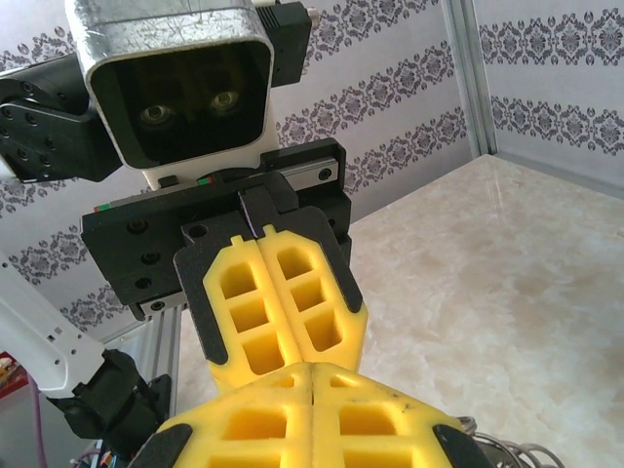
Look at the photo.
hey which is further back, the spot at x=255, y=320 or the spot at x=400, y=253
the spot at x=400, y=253
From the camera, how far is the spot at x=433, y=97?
0.774 metres
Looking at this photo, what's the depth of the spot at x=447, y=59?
0.747 metres
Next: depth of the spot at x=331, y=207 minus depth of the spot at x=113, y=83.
0.085 metres
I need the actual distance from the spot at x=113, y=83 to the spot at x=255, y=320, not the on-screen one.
0.073 metres
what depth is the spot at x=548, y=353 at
0.402 metres
